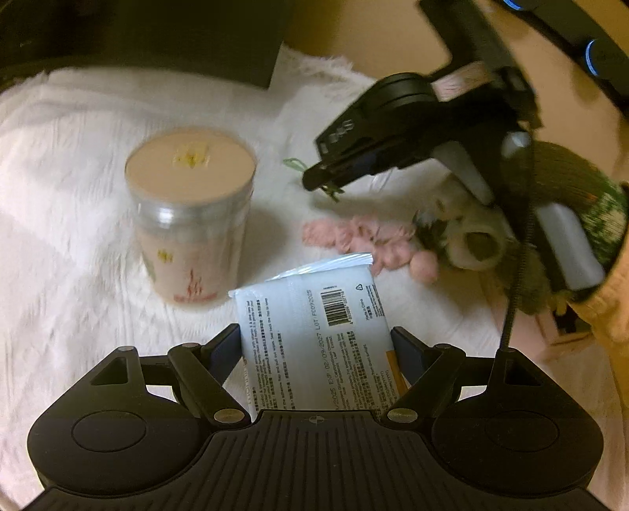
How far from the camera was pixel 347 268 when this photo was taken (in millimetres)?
141

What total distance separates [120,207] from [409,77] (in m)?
0.21

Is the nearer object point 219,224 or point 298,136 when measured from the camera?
point 219,224

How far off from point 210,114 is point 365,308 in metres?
0.30

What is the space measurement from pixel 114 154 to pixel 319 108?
235 millimetres

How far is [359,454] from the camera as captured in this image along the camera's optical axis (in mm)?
49

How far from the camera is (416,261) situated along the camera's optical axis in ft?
0.88

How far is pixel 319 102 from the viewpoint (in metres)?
0.32

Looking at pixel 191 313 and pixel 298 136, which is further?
pixel 298 136

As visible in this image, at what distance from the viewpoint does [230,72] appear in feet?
0.86

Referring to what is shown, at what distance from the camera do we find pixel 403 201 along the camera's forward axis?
0.32 meters

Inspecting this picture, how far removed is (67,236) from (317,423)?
9.20 inches

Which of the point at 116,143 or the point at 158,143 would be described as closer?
the point at 158,143

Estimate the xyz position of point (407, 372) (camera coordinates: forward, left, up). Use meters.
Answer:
(0.115, -0.038, -0.047)

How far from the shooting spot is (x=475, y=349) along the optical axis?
23.3cm

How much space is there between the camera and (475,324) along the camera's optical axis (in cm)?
25.3

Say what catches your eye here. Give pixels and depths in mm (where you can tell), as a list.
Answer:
- plush toy [468,232]
- white fluffy blanket [71,220]: 175 mm
- clear round tub [192,220]

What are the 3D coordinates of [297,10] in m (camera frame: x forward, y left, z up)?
(0.295, 0.027, 0.342)
